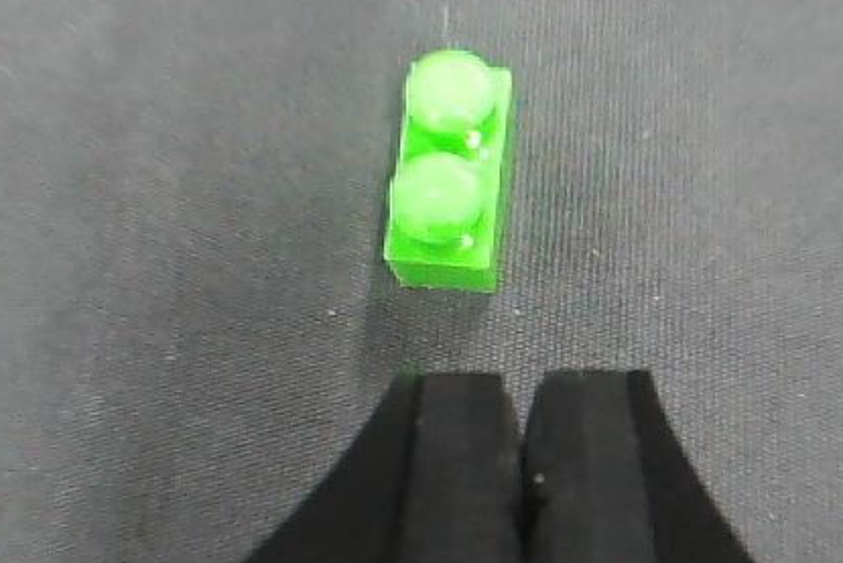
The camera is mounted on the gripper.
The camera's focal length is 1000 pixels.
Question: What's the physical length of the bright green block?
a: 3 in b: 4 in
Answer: a: 3 in

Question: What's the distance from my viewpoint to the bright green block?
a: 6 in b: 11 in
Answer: b: 11 in

